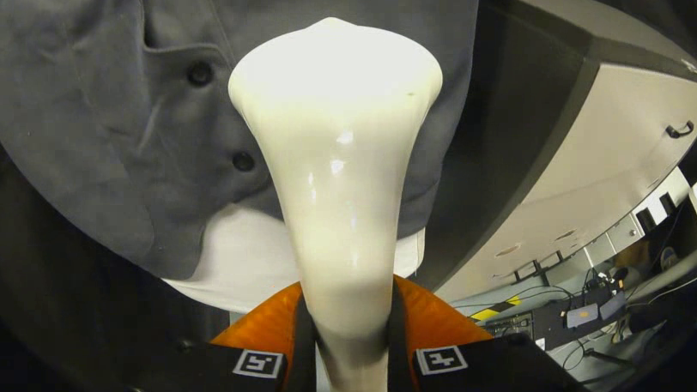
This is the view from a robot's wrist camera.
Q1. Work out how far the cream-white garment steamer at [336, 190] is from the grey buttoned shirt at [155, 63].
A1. 5.6 inches

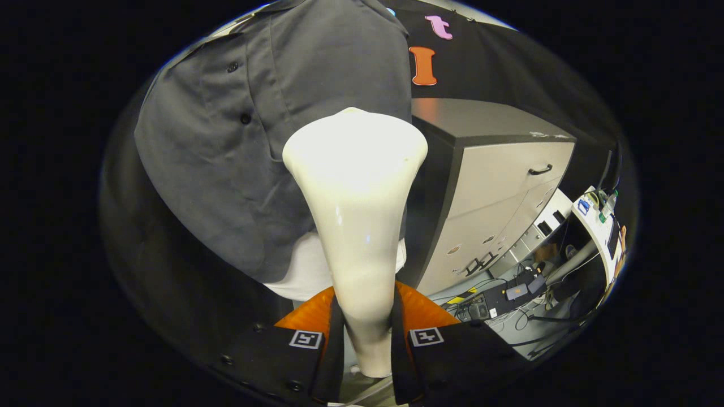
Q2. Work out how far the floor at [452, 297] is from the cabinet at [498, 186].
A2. 46.2 inches

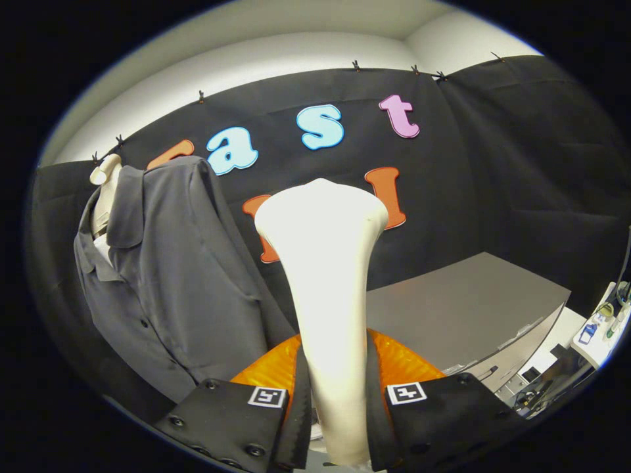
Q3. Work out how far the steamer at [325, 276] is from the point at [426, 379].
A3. 3.1 inches

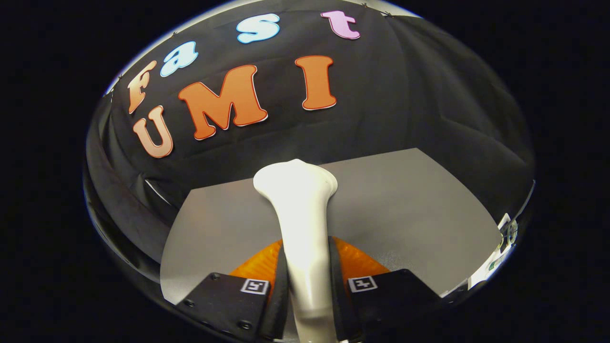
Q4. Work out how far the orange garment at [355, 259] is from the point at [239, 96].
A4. 26.5 inches

